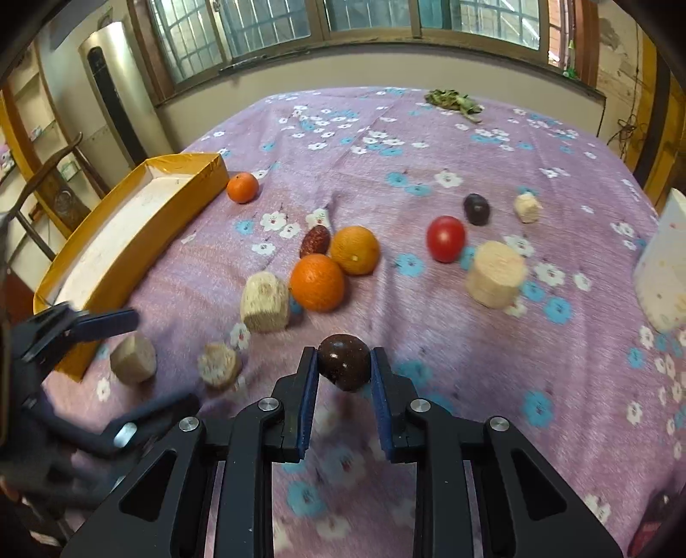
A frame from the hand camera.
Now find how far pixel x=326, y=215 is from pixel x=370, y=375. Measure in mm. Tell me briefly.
Close to 137 mm.
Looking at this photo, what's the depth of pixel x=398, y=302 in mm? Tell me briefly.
The depth is 162 mm.
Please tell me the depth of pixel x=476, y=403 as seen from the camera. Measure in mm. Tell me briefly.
Depth: 119 mm.
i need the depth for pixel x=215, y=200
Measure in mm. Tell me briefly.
The depth is 278 mm.
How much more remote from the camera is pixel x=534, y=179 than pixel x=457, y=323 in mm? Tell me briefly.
That's about 76 mm.
